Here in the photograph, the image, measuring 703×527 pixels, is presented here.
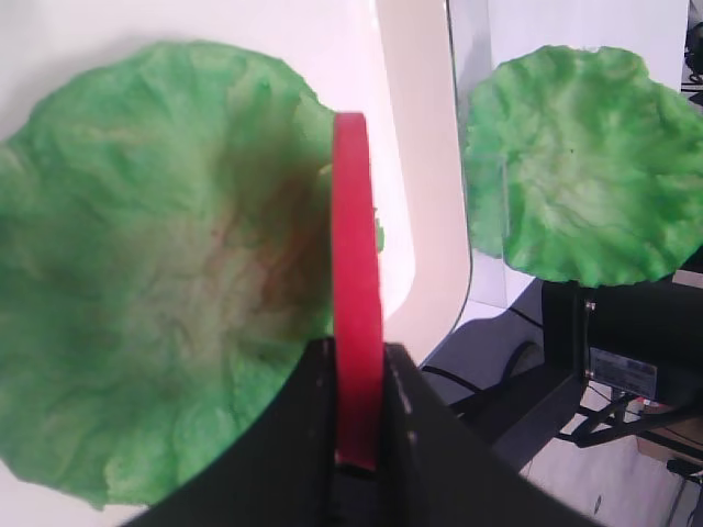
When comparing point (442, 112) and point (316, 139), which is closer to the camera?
point (316, 139)

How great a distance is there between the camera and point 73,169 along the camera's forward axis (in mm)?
110

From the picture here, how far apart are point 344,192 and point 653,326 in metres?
0.395

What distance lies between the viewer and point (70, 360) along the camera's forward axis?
0.117 meters

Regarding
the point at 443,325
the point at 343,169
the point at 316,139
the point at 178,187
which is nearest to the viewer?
the point at 343,169

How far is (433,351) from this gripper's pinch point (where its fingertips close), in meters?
0.118

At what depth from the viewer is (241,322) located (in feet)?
0.499

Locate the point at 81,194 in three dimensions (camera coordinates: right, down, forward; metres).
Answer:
(-0.056, -0.009, 0.112)

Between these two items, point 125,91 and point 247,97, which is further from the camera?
point 247,97

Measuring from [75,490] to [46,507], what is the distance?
0.092 feet

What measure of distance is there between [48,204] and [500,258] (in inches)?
8.27

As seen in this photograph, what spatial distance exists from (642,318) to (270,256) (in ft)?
1.197

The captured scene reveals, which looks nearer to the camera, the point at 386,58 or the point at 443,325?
the point at 386,58

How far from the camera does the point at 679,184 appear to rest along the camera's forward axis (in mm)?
226

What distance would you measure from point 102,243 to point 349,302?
0.194ft

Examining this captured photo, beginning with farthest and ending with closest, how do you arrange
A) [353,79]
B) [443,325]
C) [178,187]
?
[443,325]
[353,79]
[178,187]

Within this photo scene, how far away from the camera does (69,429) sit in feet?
0.395

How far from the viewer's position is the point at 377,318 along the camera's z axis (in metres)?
0.095

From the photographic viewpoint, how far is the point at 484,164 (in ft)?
0.816

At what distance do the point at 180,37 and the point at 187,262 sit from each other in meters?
0.061

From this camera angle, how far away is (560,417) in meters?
0.466

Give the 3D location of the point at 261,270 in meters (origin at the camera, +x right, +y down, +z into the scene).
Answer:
(-0.026, 0.009, 0.153)

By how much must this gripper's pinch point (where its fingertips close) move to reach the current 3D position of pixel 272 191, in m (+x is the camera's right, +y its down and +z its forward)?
(-0.023, -0.041, 0.028)

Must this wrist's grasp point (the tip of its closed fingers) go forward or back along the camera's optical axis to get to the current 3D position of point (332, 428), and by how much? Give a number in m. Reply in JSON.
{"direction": "back", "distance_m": 0.023}

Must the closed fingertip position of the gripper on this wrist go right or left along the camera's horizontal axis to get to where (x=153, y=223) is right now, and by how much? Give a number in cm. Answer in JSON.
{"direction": "left", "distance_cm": 4.7}

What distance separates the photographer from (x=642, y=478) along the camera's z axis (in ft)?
16.490

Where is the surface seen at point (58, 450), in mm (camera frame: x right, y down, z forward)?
(-65, 46, 119)
